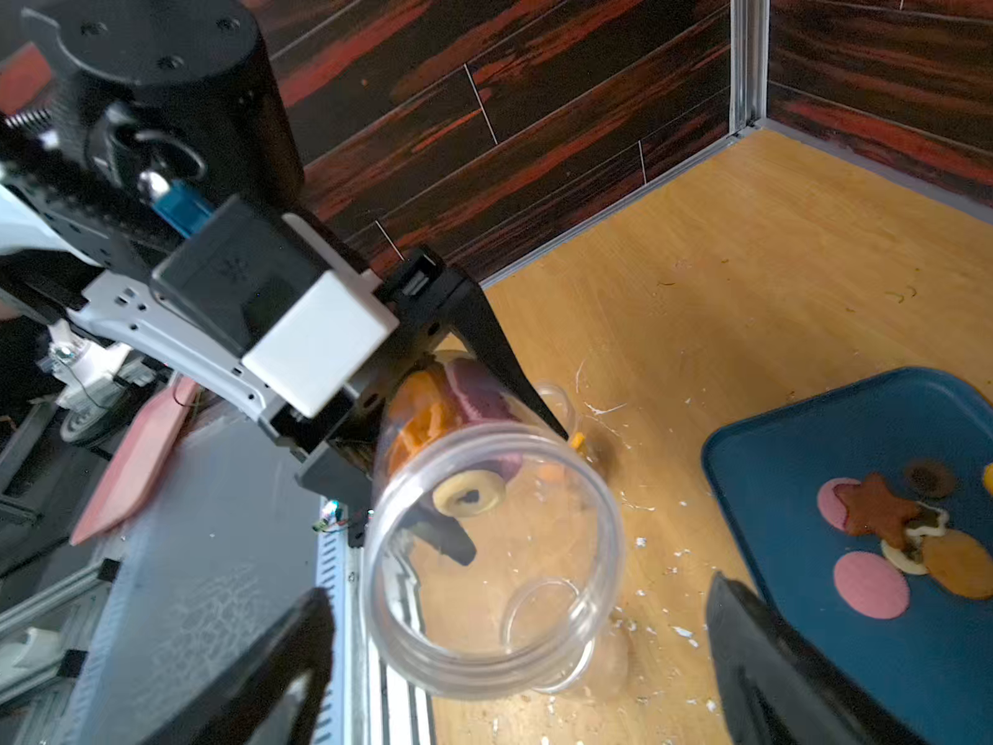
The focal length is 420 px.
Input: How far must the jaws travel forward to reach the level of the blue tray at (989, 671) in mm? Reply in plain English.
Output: The along-axis distance from the fingertips to the blue tray works out to 95 millimeters.
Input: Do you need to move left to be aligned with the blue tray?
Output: No
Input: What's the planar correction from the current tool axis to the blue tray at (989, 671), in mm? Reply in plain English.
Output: The in-plane displacement from the gripper axis to the blue tray at (989, 671) amounts to 298 millimeters right and 189 millimeters down.
